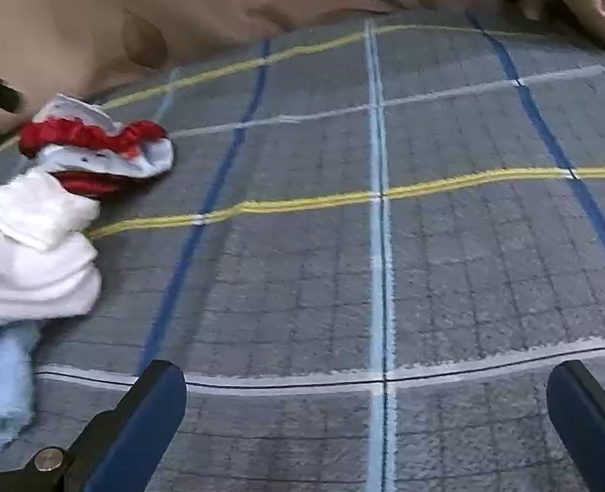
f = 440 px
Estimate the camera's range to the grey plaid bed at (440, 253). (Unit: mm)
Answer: 185 millimetres
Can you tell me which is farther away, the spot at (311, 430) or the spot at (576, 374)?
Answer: the spot at (311, 430)
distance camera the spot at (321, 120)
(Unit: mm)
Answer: 305 millimetres
